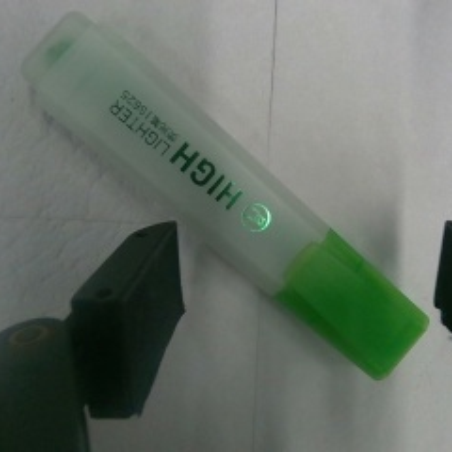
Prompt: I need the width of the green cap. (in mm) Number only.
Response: 22

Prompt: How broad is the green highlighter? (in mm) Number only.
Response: 22

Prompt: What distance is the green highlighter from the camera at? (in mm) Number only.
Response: 94

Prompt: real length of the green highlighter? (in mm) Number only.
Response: 120

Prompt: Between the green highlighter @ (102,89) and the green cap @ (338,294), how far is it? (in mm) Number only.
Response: 76

